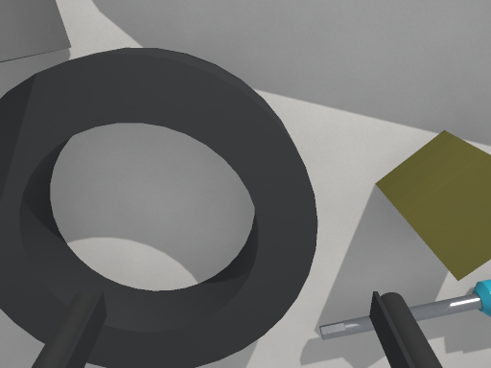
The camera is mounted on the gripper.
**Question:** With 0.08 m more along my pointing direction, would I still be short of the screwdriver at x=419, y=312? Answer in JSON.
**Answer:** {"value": false}

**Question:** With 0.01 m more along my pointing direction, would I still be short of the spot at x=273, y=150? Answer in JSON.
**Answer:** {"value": true}

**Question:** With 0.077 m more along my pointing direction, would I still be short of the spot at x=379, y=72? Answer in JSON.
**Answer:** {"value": false}

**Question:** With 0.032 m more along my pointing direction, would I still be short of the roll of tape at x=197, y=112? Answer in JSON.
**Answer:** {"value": false}

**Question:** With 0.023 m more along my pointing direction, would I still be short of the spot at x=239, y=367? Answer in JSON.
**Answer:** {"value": true}

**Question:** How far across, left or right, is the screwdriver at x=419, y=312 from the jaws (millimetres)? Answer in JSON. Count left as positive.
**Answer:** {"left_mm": -72}

